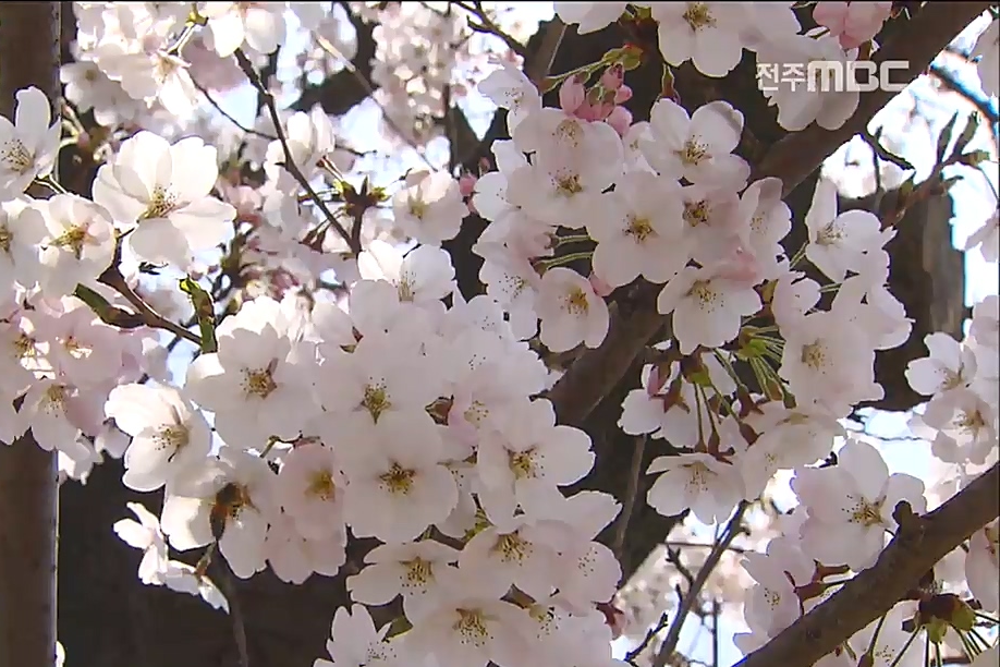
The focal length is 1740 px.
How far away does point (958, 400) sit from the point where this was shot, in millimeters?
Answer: Relative to the camera, point (958, 400) sits at a depth of 490 millimeters.
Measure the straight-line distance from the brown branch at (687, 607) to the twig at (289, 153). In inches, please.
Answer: Going straight from the brown branch at (687, 607) to the twig at (289, 153) covers 8.2 inches.
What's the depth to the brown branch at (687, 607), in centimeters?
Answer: From where the picture was taken, the brown branch at (687, 607) is about 58.2 centimeters away.
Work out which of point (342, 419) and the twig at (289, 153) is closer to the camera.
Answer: Checking point (342, 419) against the twig at (289, 153), the one with less depth is point (342, 419).
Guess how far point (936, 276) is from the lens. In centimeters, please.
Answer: Point (936, 276) is at a depth of 76.3 centimeters.
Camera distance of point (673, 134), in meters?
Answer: Point (673, 134) has a depth from the camera of 0.434 meters.
